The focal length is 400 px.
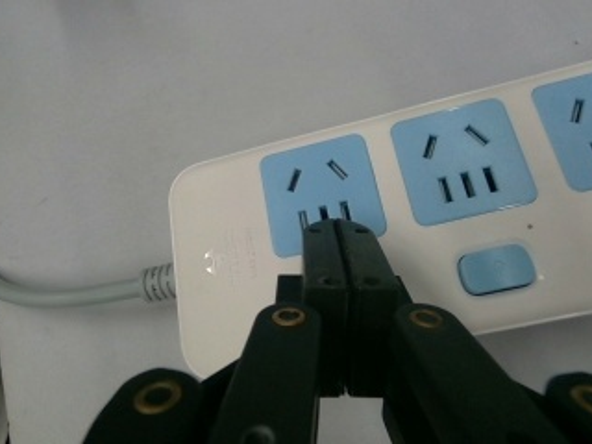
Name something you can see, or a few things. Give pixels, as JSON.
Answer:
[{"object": "cord", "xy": [61, 295]}]

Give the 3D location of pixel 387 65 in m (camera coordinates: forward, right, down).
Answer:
(0.165, 0.038, -0.064)

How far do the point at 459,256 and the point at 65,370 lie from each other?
15.1 cm

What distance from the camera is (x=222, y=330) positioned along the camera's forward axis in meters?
0.119

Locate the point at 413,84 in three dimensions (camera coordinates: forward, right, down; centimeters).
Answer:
(16.0, 4.7, -5.5)

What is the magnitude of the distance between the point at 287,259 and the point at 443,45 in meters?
0.112

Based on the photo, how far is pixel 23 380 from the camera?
159 millimetres

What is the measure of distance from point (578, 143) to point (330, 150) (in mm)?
70

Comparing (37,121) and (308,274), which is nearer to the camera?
(308,274)

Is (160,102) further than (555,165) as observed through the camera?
Yes

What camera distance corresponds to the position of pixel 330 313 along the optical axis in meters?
0.073

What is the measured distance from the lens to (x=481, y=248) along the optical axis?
11.0 centimetres

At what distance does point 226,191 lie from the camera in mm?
130

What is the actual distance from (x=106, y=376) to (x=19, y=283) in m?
0.060

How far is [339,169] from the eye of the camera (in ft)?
0.408

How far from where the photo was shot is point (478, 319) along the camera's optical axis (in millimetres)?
106

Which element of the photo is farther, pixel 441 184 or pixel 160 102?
pixel 160 102

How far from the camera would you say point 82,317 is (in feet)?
0.529
